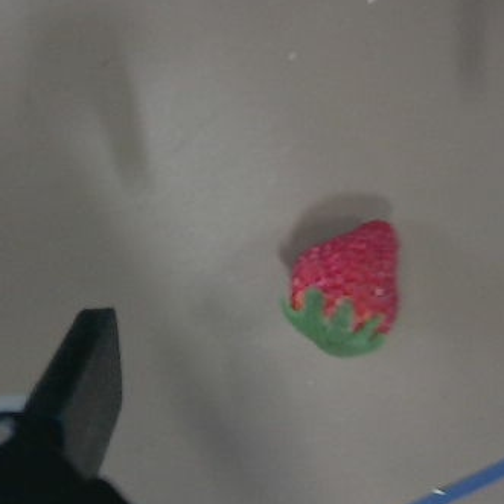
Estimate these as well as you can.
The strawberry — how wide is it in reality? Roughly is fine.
Something like 0.03 meters.
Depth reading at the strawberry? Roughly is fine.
That's 0.20 meters.
